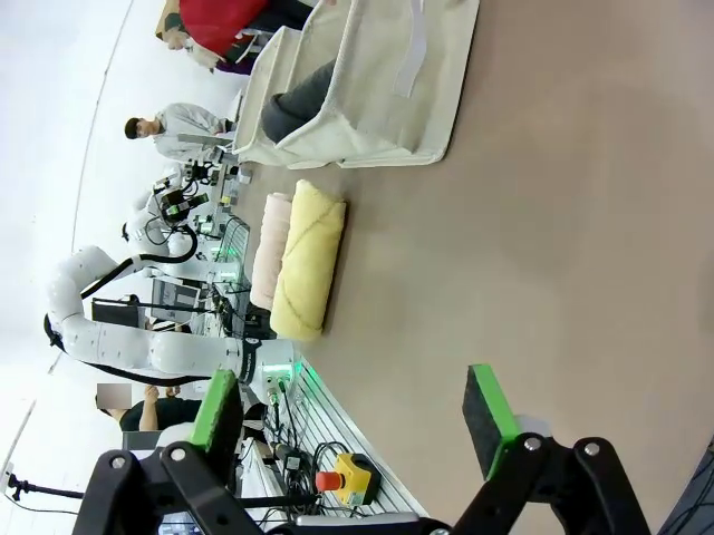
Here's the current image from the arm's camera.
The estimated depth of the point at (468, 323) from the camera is thirty-four centimetres.
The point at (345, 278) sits fifty-seven centimetres from the camera.
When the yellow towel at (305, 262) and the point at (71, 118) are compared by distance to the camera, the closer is the yellow towel at (305, 262).
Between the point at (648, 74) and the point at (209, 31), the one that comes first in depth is the point at (648, 74).
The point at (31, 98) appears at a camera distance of three hundred seventy-eight centimetres.
